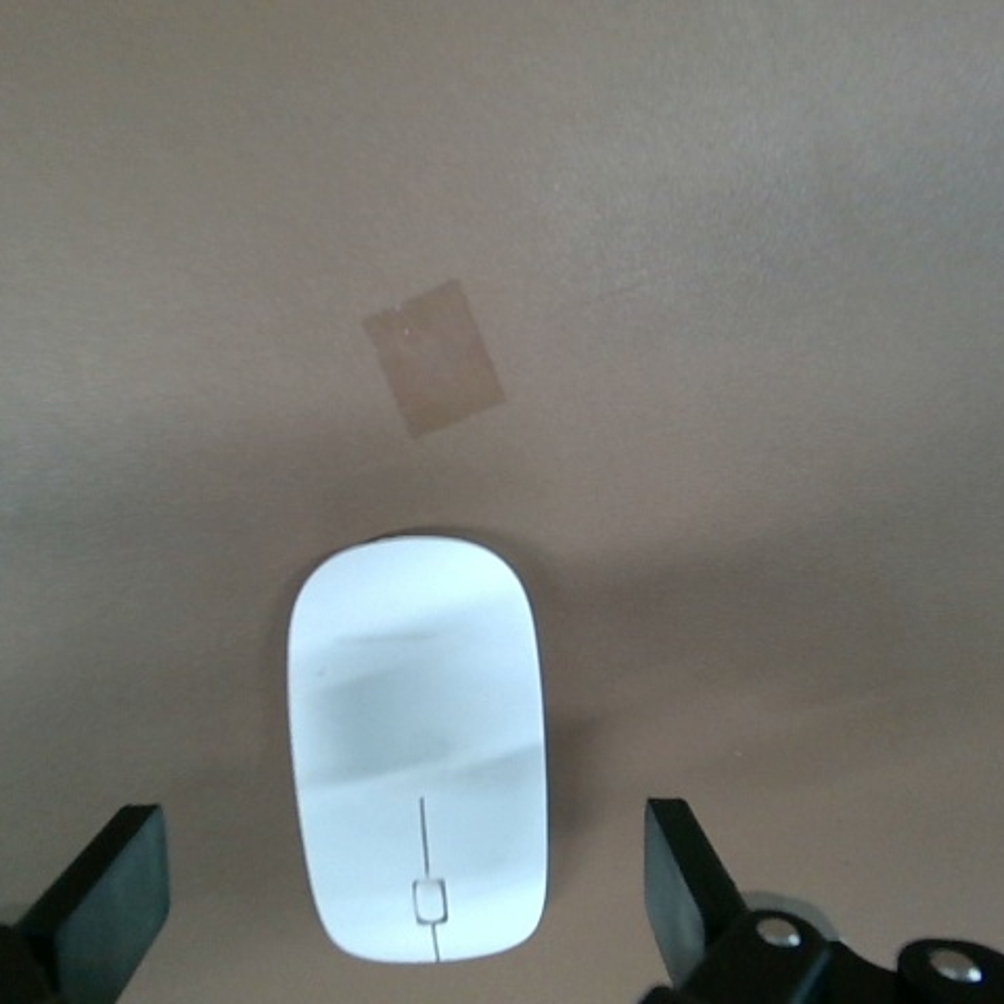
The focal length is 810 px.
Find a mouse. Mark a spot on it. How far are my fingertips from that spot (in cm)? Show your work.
Where the fingertips would meet: at (409, 817), depth ≈ 16.4 cm
Mouse: at (415, 668), depth ≈ 18.7 cm
Ahead = object depth - fingertip depth = 18.7 - 16.4 = 2.3 cm
Right of the fingertips ≈ 0.0 cm
Down from the fingertips ≈ -2.6 cm
Straight-line distance = sqrt(ahead^2 + right^2 + down^2) = sqrt(2.3^2 + 0.0^2 + (-2.6)^2) = 3.5 cm
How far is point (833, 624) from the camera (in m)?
0.202
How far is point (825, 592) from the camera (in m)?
0.200
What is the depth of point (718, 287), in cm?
18.5
